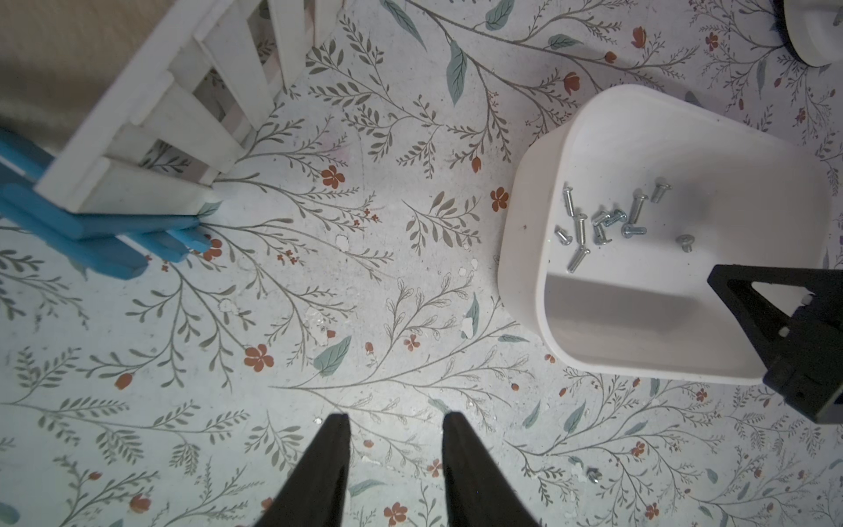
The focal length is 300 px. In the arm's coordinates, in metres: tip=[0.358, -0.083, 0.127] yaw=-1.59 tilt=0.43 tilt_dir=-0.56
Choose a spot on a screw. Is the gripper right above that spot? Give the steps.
Screw: pixel (584, 251)
Where the gripper would land: (364, 319)
Error right in the image ≈ 0.181 m
Error up in the image ≈ 0.042 m
Image right, in the arm's axes = (cos(yaw), sin(yaw)) = (cos(-1.59), sin(-1.59)) = (-0.019, -1.000)
Image up, in the arm's axes = (-sin(yaw), cos(yaw)) = (1.000, -0.019)
Move = error right · image right + error up · image up = 0.181 · (-0.019, -1.000) + 0.042 · (1.000, -0.019) = (0.039, -0.182) m
Goal = tip + move = (0.358, -0.083) + (0.039, -0.182) = (0.397, -0.265) m
Length of the move = √(0.039² + (-0.182)²) = 0.186 m
Lined up (within 0.02 m)? 0.186 ≥ 0.02, so no
